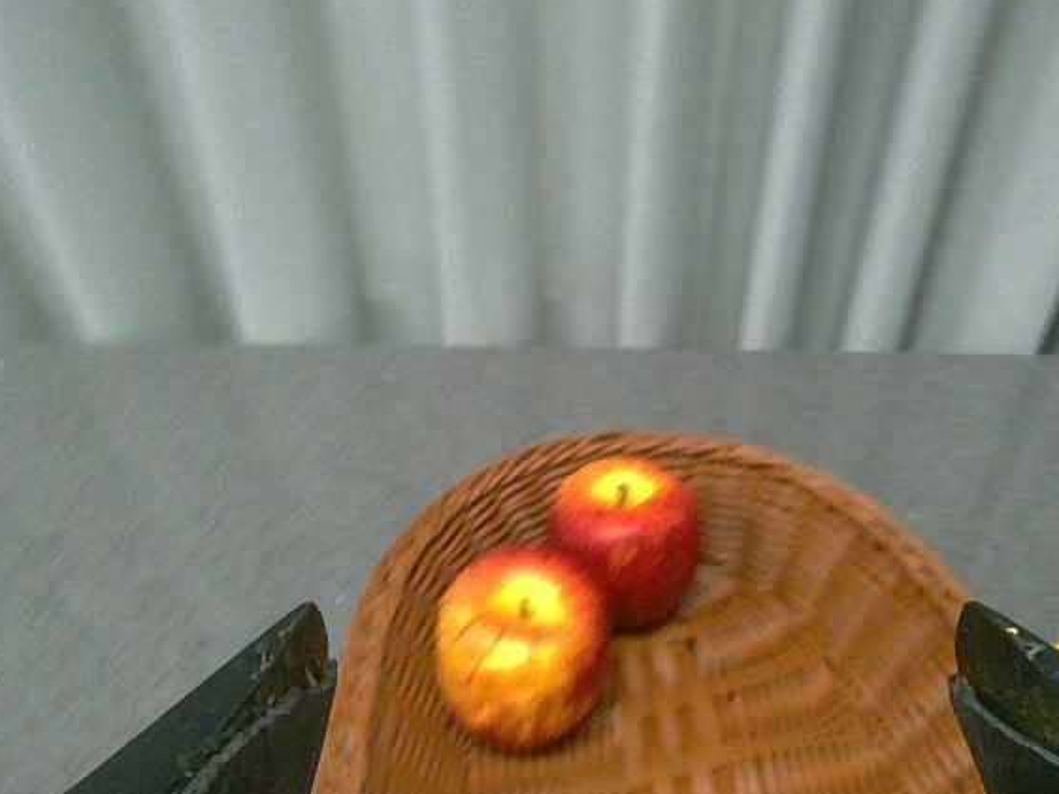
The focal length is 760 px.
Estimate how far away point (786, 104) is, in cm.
50.6
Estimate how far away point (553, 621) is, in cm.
27.4
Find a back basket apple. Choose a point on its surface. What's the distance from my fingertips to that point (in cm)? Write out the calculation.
Where the fingertips would meet: at (627, 615), depth ~ 10.2 cm
Back basket apple: at (626, 538), depth ~ 30.8 cm
Ahead = object depth - fingertip depth = 30.8 - 10.2 = 20.6 cm
Right of the fingertips ~ 1.8 cm
Down from the fingertips ~ 1.2 cm
Total distance = sqrt(ahead**2 + right**2 + down**2) = sqrt(20.6**2 + 1.8**2 + 1.2**2) = 20.7 cm
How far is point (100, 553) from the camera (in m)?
0.41
